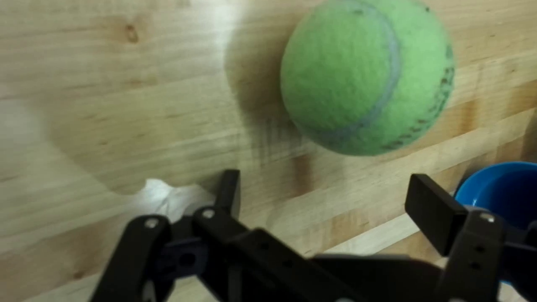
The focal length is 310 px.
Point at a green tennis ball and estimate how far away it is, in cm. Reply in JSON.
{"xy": [367, 77], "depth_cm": 9.3}
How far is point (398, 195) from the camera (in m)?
0.22
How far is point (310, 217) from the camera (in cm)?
19.2
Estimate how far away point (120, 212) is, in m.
0.14
